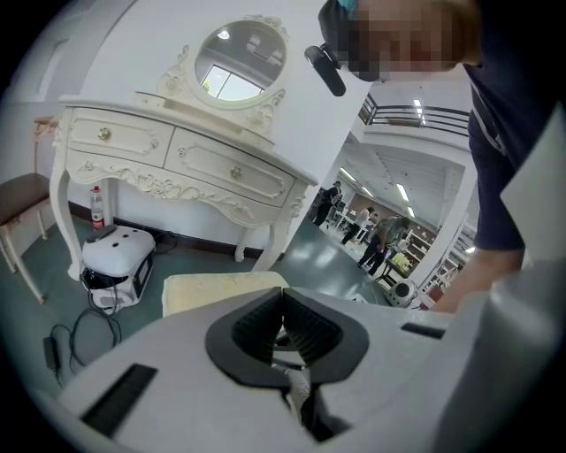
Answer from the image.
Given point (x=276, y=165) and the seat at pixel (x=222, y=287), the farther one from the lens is point (x=276, y=165).
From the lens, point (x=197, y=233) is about 824 mm away.
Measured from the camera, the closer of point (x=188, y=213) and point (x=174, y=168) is point (x=174, y=168).
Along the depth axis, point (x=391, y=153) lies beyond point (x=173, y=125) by 2046 mm.
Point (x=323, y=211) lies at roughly 3919 mm from the camera.
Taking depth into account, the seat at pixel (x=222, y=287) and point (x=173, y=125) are 427 mm apart.
